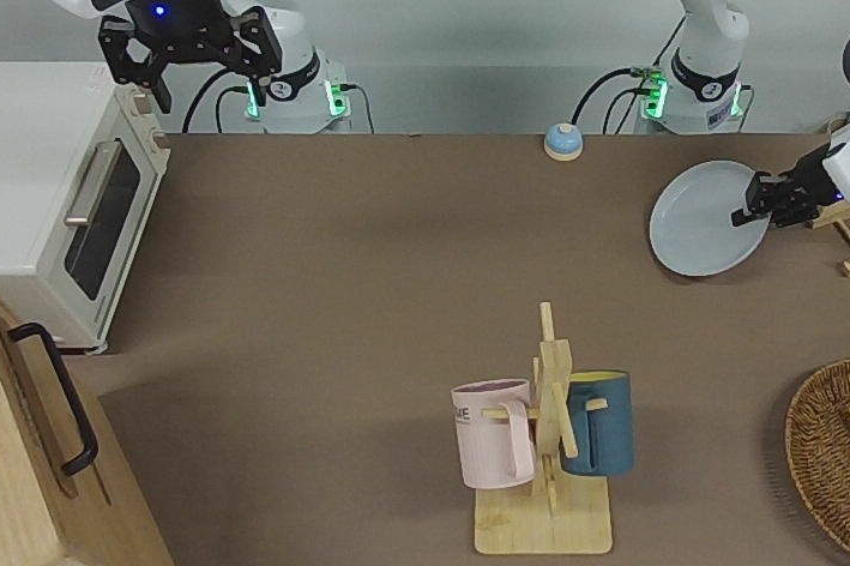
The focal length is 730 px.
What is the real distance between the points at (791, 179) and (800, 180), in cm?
1.2
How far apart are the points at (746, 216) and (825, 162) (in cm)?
17.9
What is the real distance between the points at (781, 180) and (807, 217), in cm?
9.6
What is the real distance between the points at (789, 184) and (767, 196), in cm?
5.1
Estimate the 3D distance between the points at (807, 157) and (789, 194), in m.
0.055
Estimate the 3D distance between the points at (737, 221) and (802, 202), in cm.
9.3
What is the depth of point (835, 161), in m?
0.876
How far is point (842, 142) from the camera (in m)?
0.902
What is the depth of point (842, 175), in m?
0.876
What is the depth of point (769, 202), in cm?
101.9
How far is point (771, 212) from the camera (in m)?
1.051
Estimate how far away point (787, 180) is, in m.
0.975
